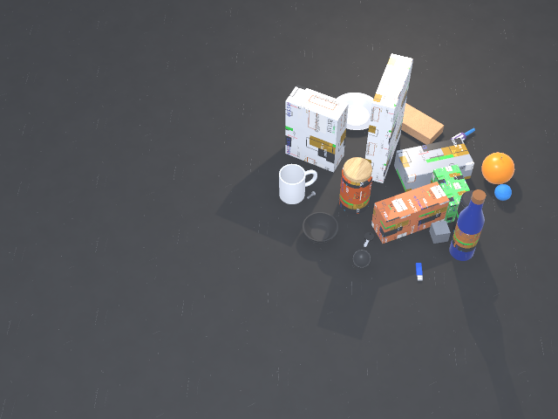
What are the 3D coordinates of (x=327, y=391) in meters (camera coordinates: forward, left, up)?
(1.855, -0.107, -0.403)

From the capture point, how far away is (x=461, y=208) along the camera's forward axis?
200.7cm

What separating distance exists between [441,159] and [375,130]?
0.744ft

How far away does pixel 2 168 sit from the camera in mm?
2230

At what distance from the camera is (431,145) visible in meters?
2.185

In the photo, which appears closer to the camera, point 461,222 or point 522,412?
point 522,412

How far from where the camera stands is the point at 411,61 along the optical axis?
204.8 centimetres

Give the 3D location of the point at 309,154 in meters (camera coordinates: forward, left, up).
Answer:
(2.206, -0.082, 0.144)

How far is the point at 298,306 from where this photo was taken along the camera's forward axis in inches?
77.95

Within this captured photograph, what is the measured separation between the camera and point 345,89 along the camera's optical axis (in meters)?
2.391

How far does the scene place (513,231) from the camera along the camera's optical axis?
210.1cm

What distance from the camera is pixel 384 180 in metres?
2.193

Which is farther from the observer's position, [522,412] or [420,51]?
[420,51]

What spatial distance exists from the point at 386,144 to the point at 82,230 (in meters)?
0.793

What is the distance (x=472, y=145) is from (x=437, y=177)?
0.732 ft

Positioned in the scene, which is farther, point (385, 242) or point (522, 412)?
point (385, 242)

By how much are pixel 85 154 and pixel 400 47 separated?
972 millimetres
